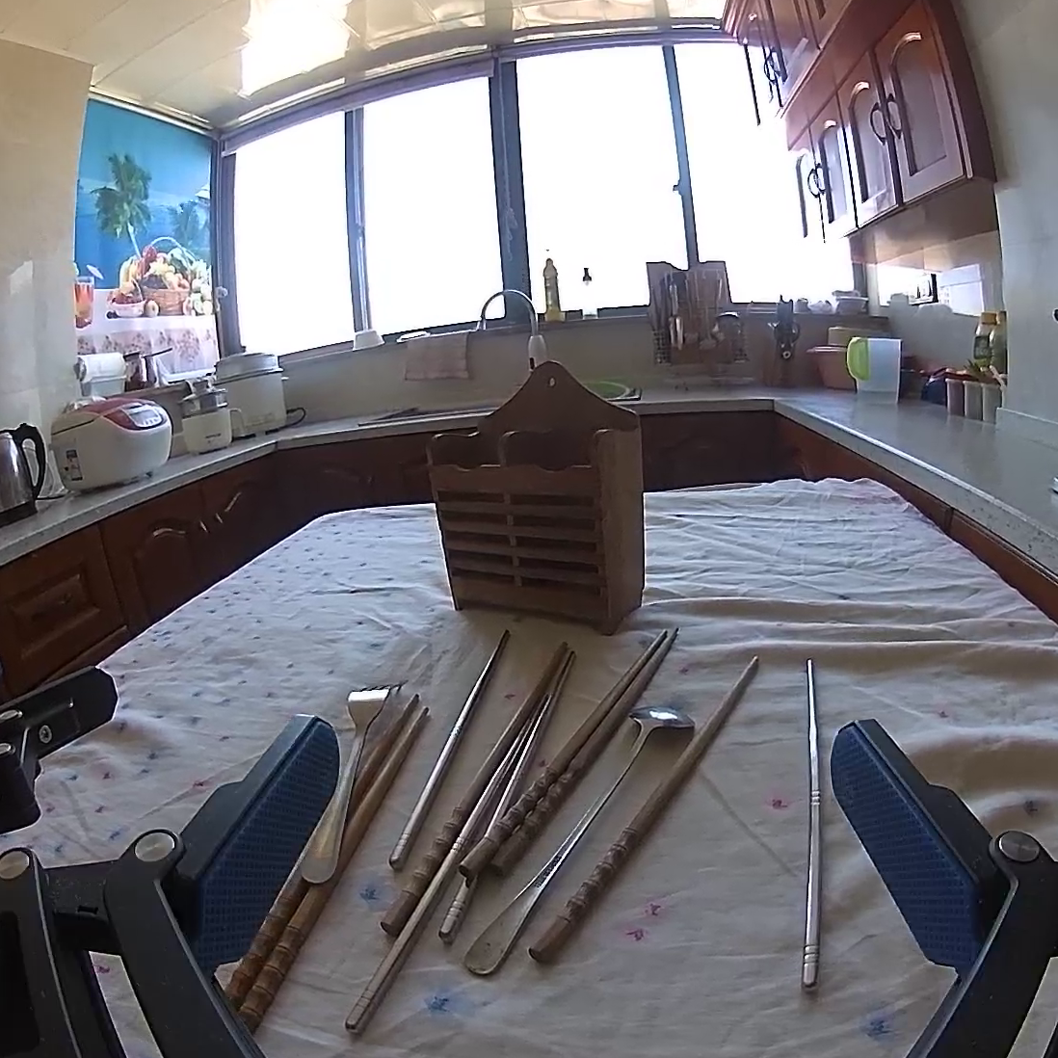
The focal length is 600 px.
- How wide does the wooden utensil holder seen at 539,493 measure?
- Something like 154 millimeters.
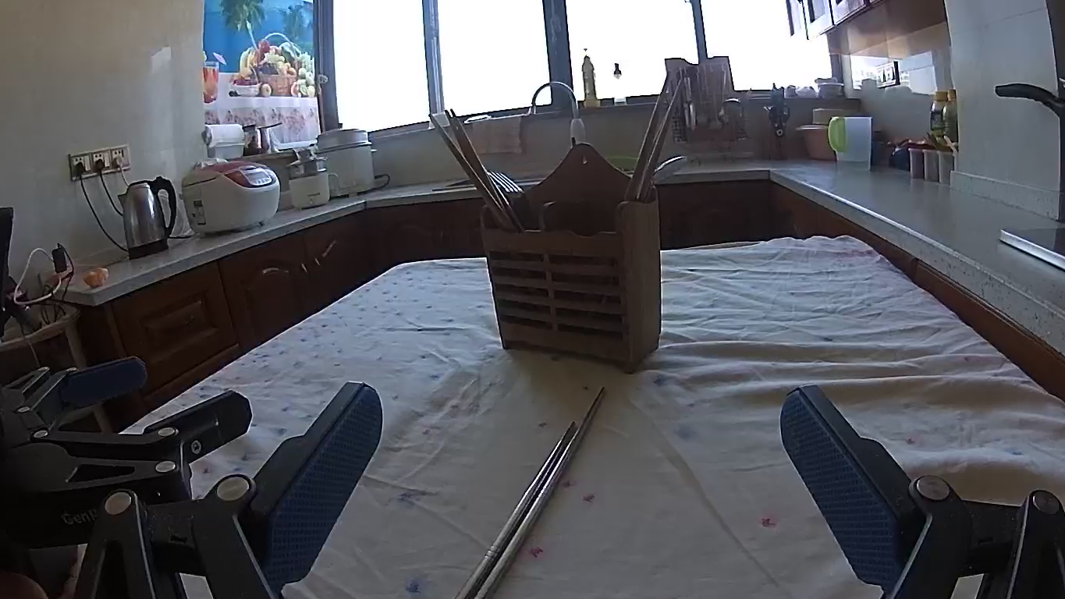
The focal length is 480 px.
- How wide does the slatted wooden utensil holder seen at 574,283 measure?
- Something like 153 millimeters.
